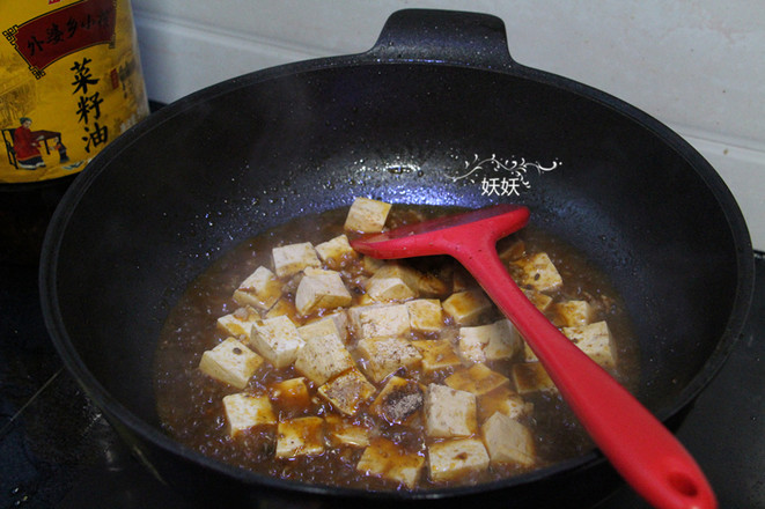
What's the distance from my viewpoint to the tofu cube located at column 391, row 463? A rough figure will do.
Roughly 48 cm.
